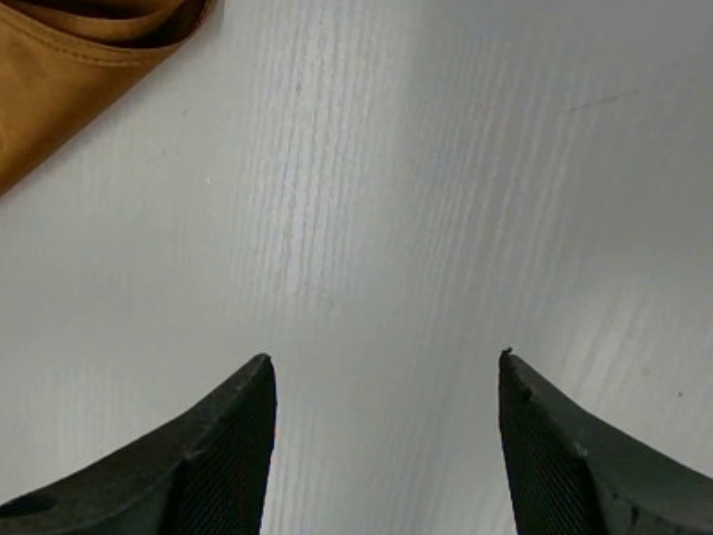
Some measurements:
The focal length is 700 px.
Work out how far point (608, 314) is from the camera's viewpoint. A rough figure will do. It's about 22 cm away.
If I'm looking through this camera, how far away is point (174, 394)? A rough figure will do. It's 31 cm away.
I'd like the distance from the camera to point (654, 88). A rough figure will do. About 19 cm.
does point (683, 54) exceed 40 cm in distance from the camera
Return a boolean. false
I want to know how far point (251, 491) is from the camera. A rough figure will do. Estimated at 12 cm.
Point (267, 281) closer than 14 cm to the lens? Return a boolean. false
